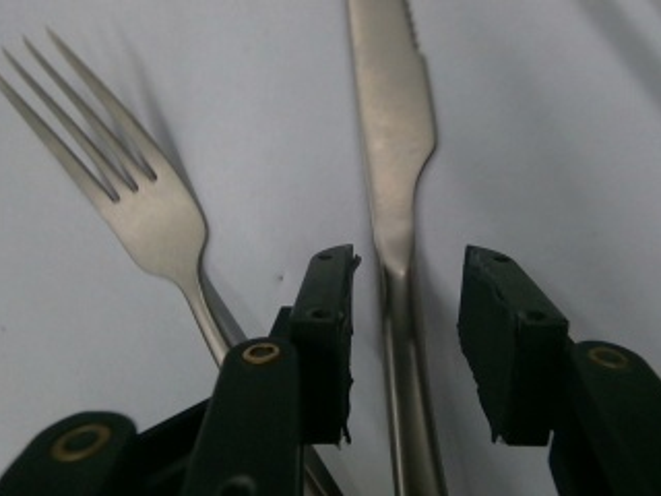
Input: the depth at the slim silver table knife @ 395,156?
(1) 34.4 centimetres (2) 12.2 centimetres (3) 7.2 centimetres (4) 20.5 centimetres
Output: (2) 12.2 centimetres
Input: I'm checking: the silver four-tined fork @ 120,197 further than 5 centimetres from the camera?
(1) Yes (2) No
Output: (1) Yes
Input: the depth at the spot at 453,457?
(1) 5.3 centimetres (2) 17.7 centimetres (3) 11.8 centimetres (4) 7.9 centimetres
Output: (3) 11.8 centimetres
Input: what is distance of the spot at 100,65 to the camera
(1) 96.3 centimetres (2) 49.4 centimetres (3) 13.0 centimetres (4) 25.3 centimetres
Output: (3) 13.0 centimetres
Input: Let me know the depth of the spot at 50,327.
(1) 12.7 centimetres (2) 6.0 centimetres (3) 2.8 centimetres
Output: (1) 12.7 centimetres
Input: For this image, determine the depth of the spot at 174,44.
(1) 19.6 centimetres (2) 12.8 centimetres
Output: (2) 12.8 centimetres
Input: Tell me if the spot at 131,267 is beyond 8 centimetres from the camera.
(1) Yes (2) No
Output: (1) Yes
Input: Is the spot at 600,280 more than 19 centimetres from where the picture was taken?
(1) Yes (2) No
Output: (2) No
